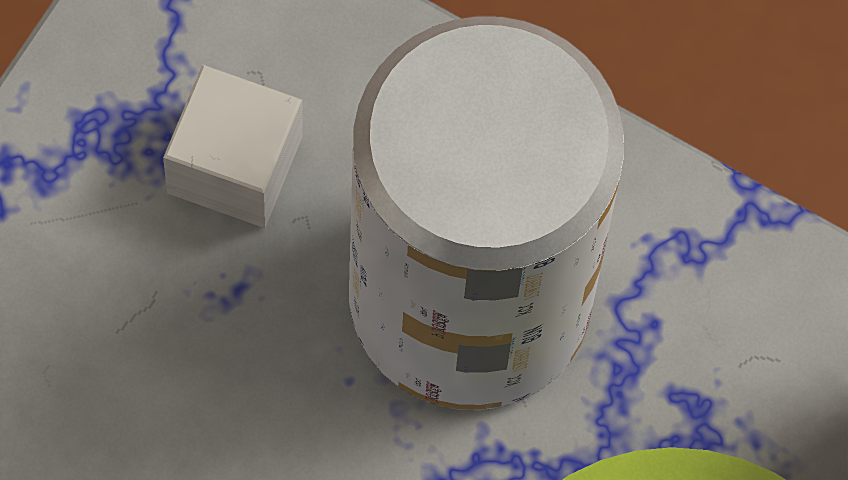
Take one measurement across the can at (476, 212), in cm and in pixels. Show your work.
True size ≈ 6.6 cm
Edges: (351, 209), (611, 216)
Apparent size = √((611 - 351)² + (216 - 209)²) = 260 px
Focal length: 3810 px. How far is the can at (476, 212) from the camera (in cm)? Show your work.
Depth = focal length · true size / apparent size = 3810 · 6.6 / 260 = 96.7 cm
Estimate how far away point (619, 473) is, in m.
0.99
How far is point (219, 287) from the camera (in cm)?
103.5
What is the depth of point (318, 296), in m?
1.03
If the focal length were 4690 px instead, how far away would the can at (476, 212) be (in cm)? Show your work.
Depth = focal length · true size / apparent size = 4690 · 6.6 / 260 = 119.1 cm
